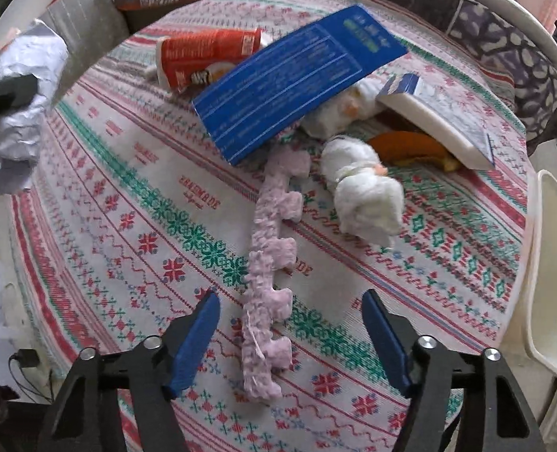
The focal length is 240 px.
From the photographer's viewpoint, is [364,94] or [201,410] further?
[364,94]

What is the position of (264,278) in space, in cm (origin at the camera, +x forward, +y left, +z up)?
(12.9, 0.8, -2.8)

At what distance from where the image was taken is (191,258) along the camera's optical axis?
5.68 inches

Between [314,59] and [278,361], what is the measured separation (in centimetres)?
17.6

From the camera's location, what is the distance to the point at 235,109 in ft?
0.433

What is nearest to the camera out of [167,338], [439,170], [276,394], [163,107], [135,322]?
[167,338]

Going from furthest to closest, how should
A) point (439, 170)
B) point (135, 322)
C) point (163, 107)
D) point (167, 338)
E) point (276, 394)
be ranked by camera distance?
point (163, 107), point (439, 170), point (135, 322), point (276, 394), point (167, 338)

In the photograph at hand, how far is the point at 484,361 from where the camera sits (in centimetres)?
5.2

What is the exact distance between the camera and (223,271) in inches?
5.54

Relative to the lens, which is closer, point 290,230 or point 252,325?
point 252,325

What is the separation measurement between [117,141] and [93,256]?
0.108m

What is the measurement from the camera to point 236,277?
139 mm

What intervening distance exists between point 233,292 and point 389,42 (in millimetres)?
193

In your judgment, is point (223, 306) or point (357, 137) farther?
point (357, 137)

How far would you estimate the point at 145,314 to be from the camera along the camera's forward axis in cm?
13.3

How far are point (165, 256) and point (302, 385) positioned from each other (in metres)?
0.115

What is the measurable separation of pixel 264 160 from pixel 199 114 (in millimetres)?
55

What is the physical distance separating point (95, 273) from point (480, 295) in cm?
28.2

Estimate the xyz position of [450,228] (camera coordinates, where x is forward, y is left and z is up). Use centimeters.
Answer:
(13.9, -11.9, -0.1)

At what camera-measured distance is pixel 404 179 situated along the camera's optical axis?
153 mm

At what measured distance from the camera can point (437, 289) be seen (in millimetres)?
127

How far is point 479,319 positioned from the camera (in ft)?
0.381

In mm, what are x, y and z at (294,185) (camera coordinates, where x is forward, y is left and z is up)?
(156, -10, 26)
